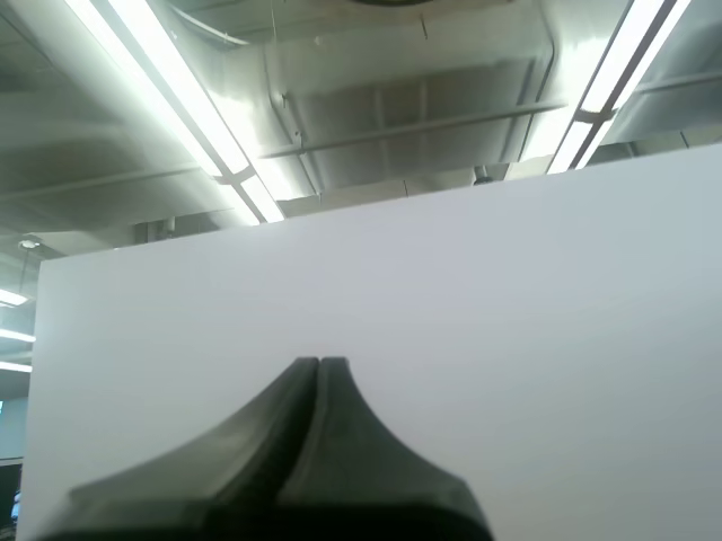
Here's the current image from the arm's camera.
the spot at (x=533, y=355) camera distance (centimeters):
52.5
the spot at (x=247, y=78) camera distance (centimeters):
202.6
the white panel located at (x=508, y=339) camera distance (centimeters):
53.5
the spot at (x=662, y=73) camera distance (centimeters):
206.8
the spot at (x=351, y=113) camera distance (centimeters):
215.6
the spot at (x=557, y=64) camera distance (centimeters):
199.0
